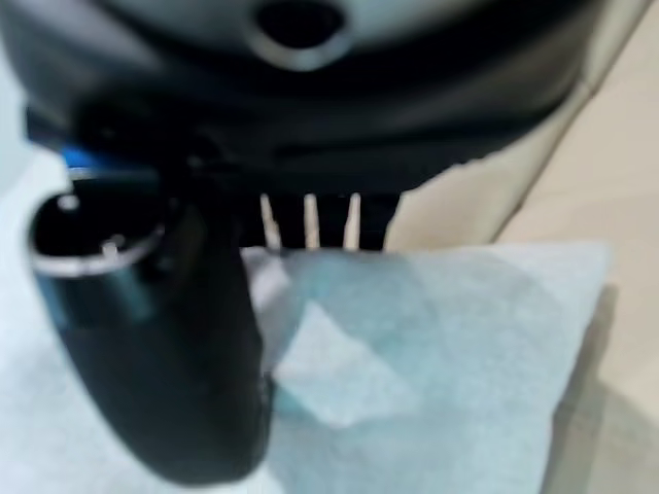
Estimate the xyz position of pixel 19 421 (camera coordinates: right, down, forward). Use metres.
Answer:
(-0.120, 0.063, 0.119)

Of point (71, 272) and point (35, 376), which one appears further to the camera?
point (35, 376)

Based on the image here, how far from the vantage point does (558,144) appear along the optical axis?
323 millimetres

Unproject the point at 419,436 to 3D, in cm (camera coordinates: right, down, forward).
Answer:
(3.3, 6.5, 11.3)

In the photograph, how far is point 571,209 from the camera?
26.5cm

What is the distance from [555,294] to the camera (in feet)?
0.425

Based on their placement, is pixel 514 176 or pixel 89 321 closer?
pixel 89 321

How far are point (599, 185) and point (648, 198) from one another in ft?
0.141

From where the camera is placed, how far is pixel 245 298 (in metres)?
0.081

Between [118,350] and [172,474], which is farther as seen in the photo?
[172,474]

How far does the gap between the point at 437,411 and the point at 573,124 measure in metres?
0.361

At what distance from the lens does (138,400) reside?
0.237ft

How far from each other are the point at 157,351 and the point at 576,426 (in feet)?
0.713

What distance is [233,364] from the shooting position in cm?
8.2

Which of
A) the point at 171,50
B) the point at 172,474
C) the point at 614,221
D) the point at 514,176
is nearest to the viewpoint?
the point at 171,50

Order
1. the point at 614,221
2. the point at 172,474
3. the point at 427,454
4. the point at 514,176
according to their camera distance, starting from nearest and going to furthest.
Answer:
1. the point at 172,474
2. the point at 427,454
3. the point at 614,221
4. the point at 514,176

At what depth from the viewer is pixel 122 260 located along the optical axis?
51mm

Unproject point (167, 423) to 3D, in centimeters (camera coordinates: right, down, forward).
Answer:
(-4.0, 4.2, 7.8)

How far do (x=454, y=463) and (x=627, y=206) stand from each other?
0.785 feet

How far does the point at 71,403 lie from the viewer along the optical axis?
0.385 ft

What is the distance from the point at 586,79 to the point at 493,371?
1.305ft

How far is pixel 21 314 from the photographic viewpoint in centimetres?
16.4

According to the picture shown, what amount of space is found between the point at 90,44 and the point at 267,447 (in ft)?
0.375
